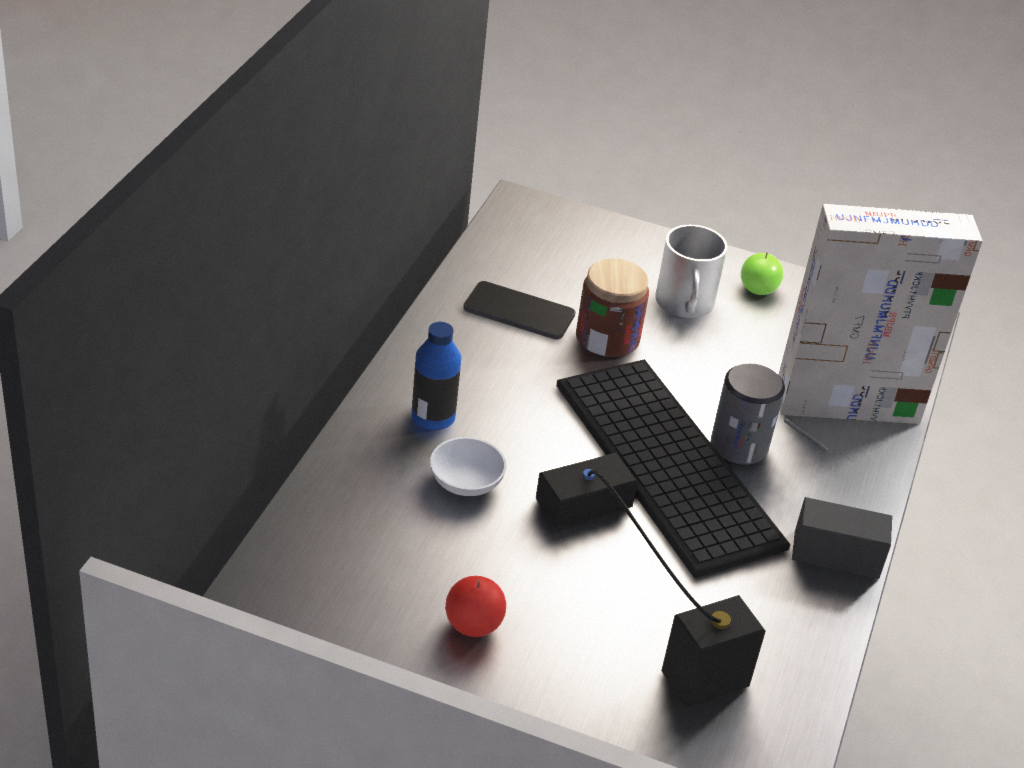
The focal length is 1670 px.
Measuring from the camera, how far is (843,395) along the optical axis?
213.8cm

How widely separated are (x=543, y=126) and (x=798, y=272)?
5.038 ft

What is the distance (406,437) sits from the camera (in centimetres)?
205.8

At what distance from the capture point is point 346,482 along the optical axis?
6.523 ft

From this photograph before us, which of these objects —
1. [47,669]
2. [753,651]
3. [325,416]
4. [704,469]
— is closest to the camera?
[47,669]

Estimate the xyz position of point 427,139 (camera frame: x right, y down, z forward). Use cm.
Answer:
(-11.5, -33.2, 227.5)

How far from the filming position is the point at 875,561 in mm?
1934

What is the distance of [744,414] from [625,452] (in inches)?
5.99

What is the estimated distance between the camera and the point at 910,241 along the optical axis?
1.983 m

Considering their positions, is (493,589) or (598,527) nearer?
(493,589)

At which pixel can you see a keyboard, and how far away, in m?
(673, 468), 2.037 m

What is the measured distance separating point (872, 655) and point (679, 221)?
47.71 inches

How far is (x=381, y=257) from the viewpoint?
2.239 metres

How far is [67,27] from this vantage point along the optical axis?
397.0 cm

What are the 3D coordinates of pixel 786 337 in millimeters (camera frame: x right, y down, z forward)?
(375, -64, 2286)

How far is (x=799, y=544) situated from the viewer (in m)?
1.942

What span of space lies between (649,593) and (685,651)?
6.25 inches

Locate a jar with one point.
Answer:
(612, 307)

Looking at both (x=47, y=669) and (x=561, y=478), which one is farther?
(x=561, y=478)
